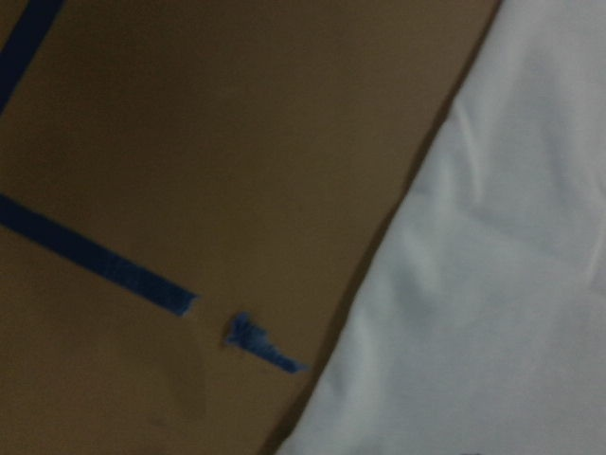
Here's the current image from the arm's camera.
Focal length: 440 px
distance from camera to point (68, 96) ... 16.8 centimetres
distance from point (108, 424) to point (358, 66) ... 17.5 centimetres
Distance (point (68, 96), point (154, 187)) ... 4.7 centimetres
